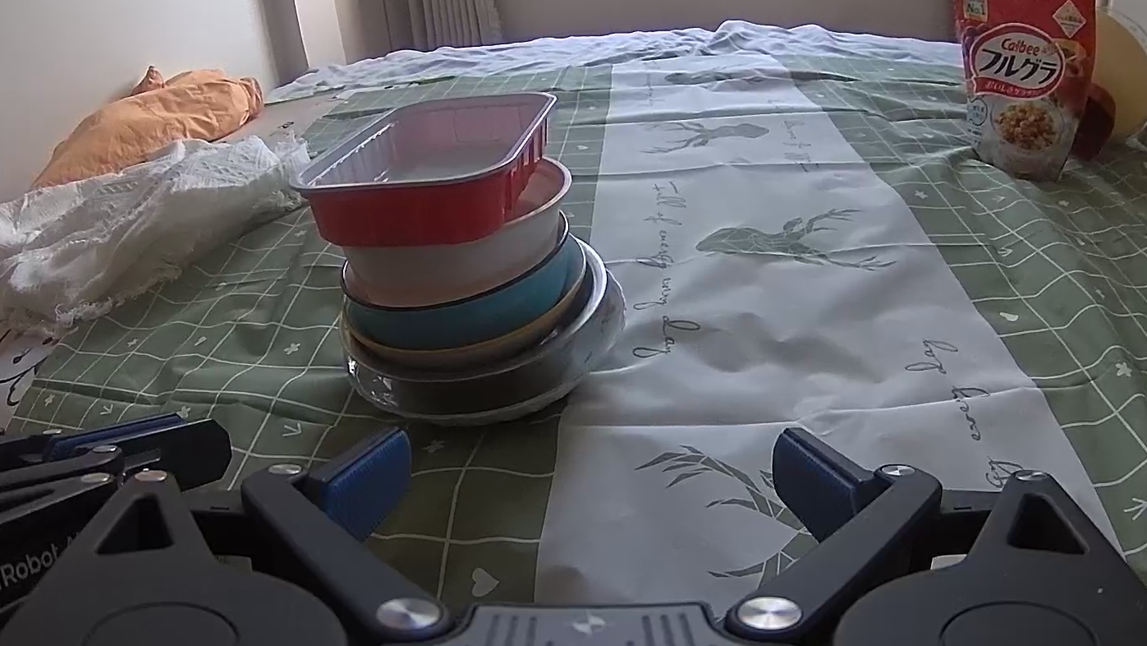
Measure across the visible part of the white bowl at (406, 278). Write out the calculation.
True span ~ 12.1 cm
Opposite edges: (356, 296), (559, 205)
Apparent span = sqrt((559 - 356)**2 + (296 - 205)**2) = 222 px
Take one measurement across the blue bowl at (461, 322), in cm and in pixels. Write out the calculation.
True span ~ 14.0 cm
Opposite edges: (358, 335), (584, 257)
Apparent span = sqrt((584 - 358)**2 + (335 - 257)**2) = 239 px
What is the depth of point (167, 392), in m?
0.389
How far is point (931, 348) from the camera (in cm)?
36.2
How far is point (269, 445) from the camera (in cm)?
34.1
